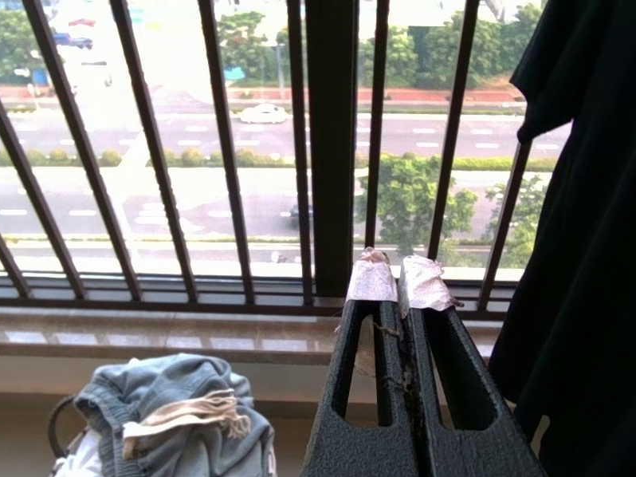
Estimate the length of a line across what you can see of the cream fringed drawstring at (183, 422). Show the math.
True span ≈ 16.7 cm
Edge pixels: (123, 434), (237, 412)
Apparent span = √((237 − 123)² + (434 − 412)²) = 116 px
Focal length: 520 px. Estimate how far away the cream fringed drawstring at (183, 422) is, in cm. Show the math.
Depth = focal length × true span / apparent span = 520 × 16.7 / 116 = 74.9 cm
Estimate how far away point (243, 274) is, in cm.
128.1
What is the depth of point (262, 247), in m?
1.259
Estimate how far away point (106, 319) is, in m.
1.324
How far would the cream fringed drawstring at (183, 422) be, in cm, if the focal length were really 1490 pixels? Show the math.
Depth = focal length × true span / apparent span = 1490 × 16.7 / 116 = 214.5 cm
